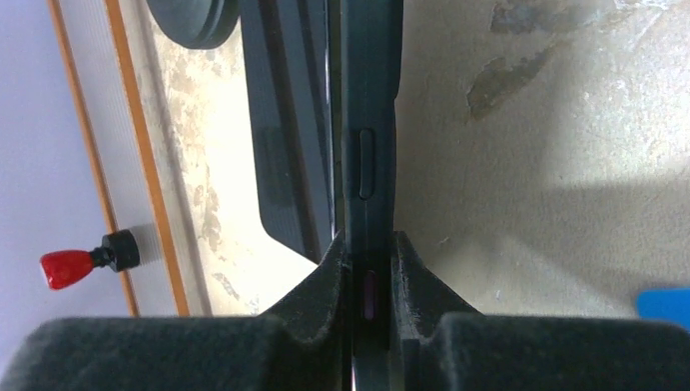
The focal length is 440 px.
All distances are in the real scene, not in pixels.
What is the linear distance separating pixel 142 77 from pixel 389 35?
0.32 metres

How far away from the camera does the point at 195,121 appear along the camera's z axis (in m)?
0.32

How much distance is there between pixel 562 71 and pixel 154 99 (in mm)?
324

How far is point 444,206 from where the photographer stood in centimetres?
16.9

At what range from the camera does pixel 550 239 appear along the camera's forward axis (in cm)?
13.8

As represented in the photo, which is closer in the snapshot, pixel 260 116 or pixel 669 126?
pixel 669 126

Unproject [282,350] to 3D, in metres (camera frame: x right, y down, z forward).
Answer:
(-0.005, 0.012, 0.034)

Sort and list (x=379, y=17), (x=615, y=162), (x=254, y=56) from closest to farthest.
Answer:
1. (x=379, y=17)
2. (x=615, y=162)
3. (x=254, y=56)

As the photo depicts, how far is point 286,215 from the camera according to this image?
24.3 cm

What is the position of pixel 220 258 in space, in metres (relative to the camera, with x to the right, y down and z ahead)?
(-0.097, 0.049, 0.347)

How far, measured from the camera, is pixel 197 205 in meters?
0.35

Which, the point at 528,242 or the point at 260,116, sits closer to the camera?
the point at 528,242

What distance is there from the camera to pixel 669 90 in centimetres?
10.4

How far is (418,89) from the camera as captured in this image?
16.4 cm

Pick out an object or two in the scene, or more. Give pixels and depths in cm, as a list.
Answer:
- beige desk [596,98]: 11.8 cm

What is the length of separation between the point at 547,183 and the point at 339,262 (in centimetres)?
7.3

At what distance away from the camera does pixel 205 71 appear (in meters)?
0.29

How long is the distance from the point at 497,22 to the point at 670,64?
2.01 inches
